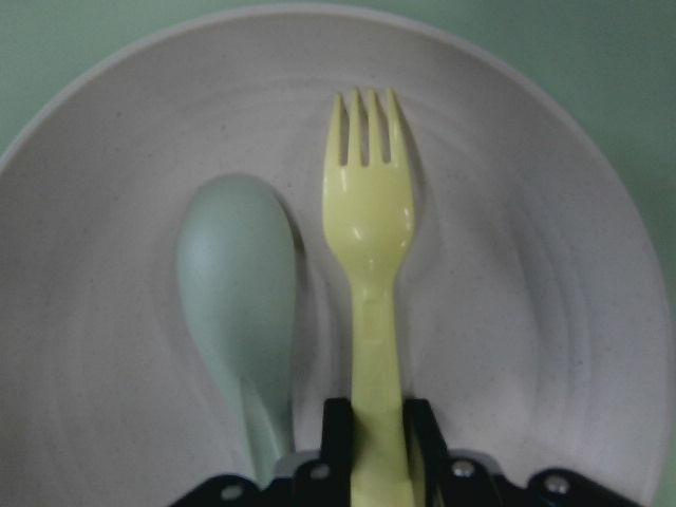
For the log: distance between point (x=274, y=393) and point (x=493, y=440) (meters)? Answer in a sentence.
The distance from point (x=274, y=393) to point (x=493, y=440) is 0.072 meters.
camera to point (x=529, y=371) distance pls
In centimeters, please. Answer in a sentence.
The estimated depth of point (x=529, y=371) from the camera is 15.6 centimeters.
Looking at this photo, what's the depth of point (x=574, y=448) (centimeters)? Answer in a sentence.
Point (x=574, y=448) lies at roughly 15.7 centimeters from the camera.
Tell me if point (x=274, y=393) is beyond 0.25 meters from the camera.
No.
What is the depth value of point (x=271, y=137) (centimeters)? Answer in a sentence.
In camera coordinates, point (x=271, y=137) has a depth of 15.0 centimeters.
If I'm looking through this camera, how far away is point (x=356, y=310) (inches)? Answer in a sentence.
Point (x=356, y=310) sits 5.7 inches from the camera.
